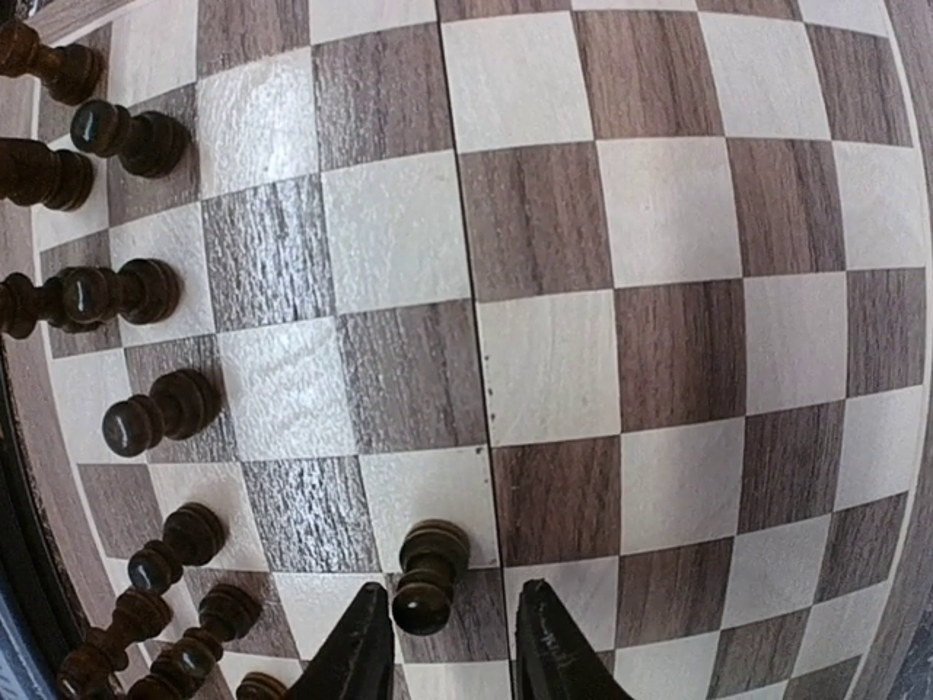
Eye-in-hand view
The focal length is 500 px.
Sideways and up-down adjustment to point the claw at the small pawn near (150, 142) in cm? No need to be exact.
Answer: Left: 7 centimeters / up: 9 centimeters.
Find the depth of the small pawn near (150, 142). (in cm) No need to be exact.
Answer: Approx. 9 centimeters.
